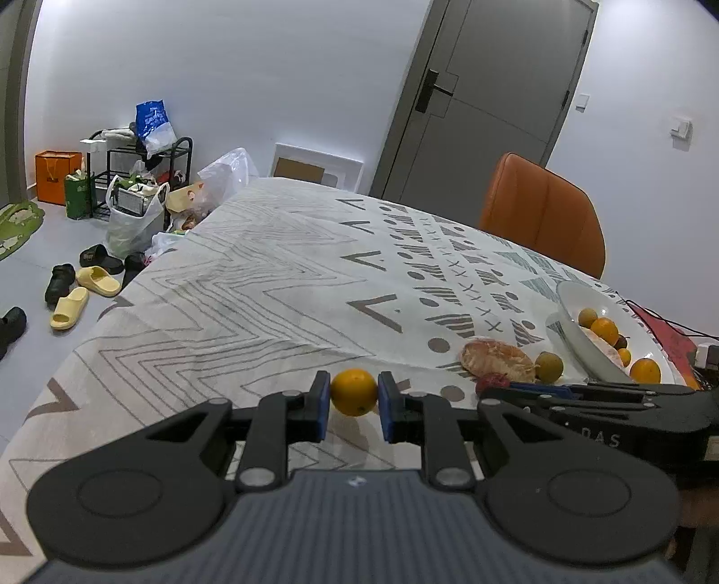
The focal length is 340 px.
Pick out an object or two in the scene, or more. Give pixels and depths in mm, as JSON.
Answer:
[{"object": "cloth", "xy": [270, 288], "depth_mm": 248}, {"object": "orange", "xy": [354, 392], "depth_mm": 133}]

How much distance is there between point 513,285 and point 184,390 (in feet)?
1.210

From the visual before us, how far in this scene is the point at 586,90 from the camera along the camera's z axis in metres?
1.176

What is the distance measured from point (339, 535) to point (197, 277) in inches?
9.06

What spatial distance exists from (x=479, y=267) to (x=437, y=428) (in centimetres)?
34.1

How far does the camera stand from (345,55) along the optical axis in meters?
1.290

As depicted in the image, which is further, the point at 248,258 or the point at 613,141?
the point at 613,141

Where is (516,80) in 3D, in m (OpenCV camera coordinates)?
(0.832, -1.140, 1.305)

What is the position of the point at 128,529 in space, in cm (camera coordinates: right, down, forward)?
(-3.9, 3.9, 3.7)

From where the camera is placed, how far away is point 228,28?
1157 millimetres

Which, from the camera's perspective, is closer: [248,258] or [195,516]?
[195,516]

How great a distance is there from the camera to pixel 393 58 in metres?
1.294

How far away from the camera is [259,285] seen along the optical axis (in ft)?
0.811

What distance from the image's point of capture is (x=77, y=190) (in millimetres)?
1333

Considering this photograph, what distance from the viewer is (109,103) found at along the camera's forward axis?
1.282 meters

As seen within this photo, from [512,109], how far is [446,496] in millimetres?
1880

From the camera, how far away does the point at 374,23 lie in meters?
1.187

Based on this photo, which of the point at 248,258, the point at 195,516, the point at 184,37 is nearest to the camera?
the point at 195,516
